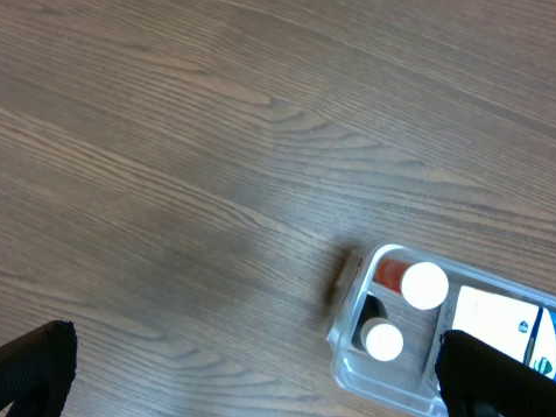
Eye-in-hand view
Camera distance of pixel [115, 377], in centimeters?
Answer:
39.6 cm
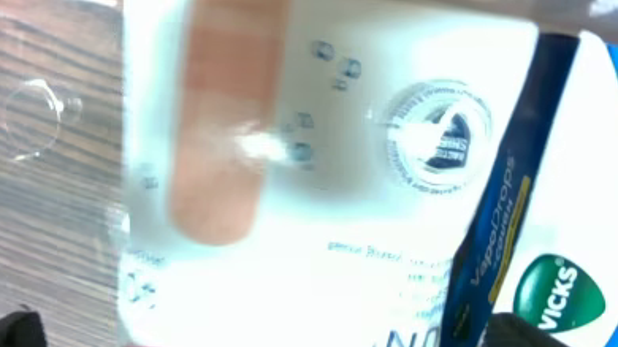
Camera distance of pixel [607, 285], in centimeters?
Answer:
11.3 cm
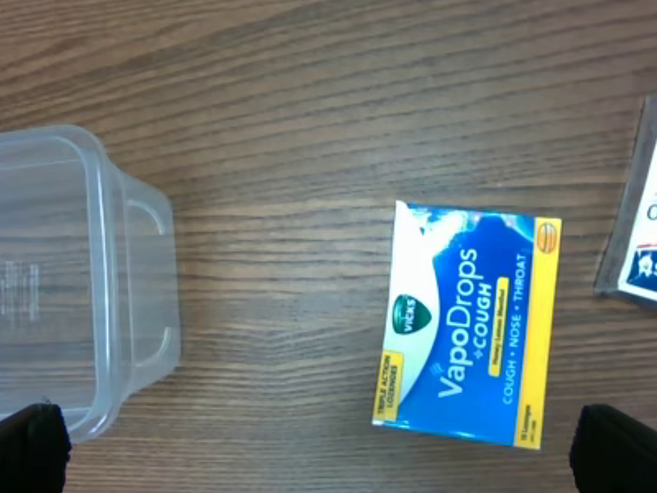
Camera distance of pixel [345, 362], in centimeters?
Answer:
29.8 cm
